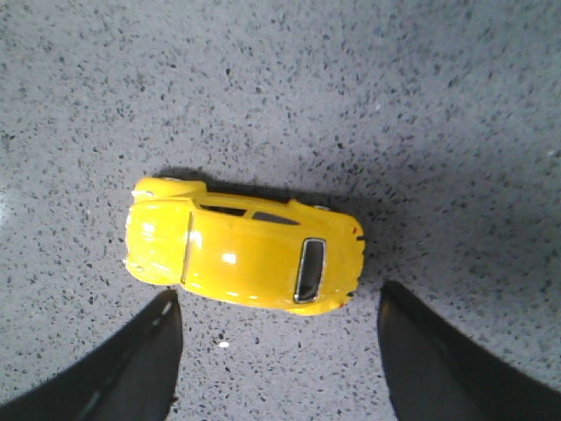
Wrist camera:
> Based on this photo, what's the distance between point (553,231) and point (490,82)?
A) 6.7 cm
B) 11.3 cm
A) 6.7 cm
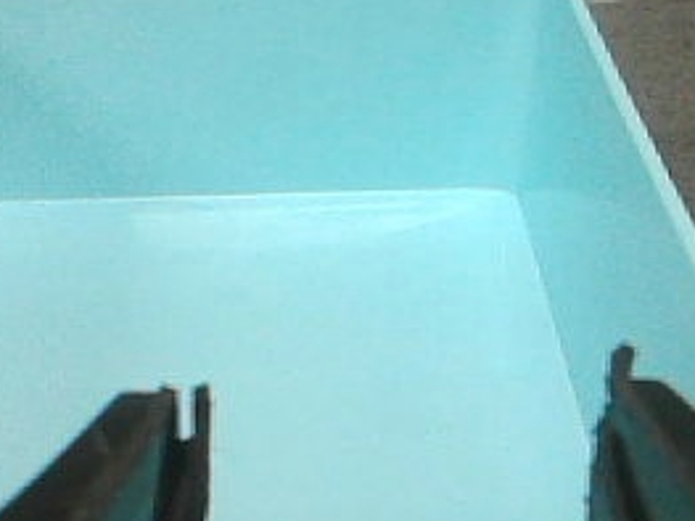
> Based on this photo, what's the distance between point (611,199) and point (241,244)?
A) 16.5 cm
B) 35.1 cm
A) 16.5 cm
